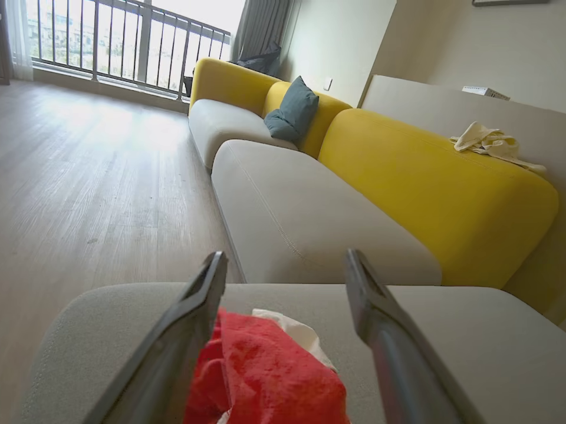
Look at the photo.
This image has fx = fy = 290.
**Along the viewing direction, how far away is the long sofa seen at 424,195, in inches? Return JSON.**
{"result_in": 38}

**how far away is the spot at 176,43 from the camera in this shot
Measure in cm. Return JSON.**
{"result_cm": 311}

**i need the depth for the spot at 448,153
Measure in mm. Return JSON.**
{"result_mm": 953}

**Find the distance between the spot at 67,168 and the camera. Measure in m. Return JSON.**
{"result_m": 1.44}

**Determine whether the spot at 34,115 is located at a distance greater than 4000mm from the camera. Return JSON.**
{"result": false}

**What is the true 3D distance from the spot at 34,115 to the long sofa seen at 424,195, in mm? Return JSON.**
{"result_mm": 2456}

